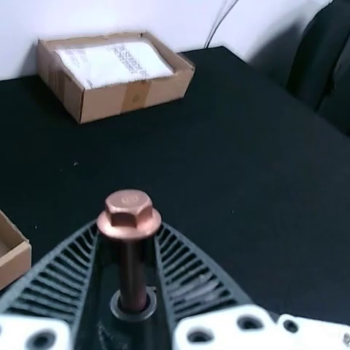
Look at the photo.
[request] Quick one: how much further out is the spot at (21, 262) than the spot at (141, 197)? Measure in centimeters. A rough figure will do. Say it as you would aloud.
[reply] thirteen centimetres
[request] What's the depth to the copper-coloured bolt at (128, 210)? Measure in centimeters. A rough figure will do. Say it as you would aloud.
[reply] ten centimetres
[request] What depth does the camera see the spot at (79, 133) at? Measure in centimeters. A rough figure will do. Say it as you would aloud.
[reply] thirty-eight centimetres
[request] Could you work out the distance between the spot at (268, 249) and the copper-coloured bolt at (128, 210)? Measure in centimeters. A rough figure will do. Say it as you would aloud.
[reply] twenty-nine centimetres
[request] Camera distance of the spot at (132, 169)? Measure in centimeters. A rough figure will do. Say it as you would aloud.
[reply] thirty-seven centimetres
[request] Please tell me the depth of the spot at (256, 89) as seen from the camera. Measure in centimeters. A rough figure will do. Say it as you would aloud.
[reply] fifty-nine centimetres
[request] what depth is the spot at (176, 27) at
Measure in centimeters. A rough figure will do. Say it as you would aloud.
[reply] fifty-five centimetres
